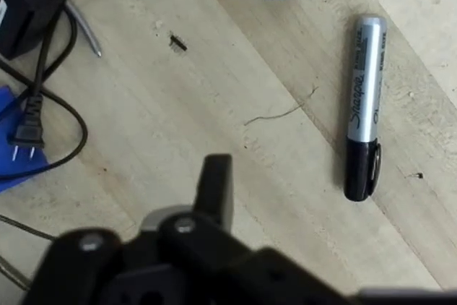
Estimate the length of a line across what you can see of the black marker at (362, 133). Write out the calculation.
Physical size ≈ 13.8 cm
Edge pixels: (360, 201), (368, 16)
Size in the image = √((368 - 360)² + (201 - 16)²) = 185 px
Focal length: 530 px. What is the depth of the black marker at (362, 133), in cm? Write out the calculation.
Depth = focal length · physical size / size in the image = 530 · 13.8 / 185 = 39.5 cm
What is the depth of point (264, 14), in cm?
38.9
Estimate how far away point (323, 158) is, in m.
0.417
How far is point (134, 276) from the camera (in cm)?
11.0
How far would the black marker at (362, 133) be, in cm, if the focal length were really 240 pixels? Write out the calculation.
Depth = focal length · physical size / size in the image = 240 · 13.8 / 185 = 17.9 cm
